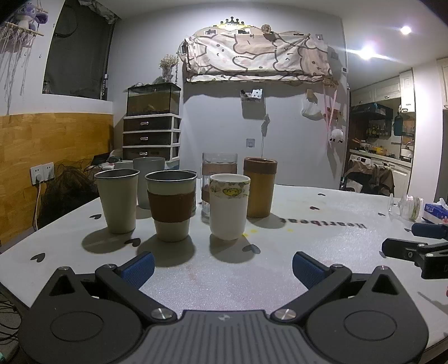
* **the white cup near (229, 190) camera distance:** 31.4 centimetres
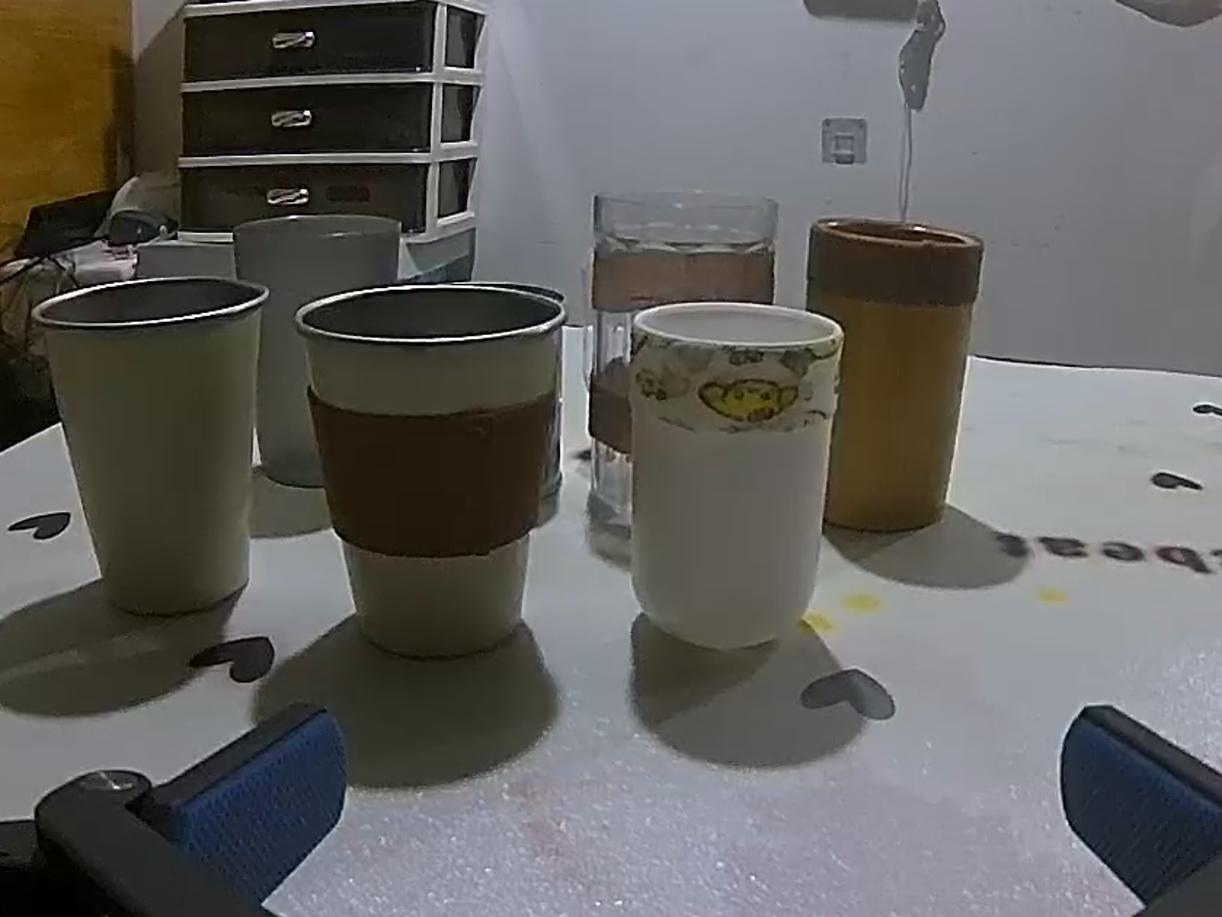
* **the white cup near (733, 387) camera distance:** 31.4 centimetres
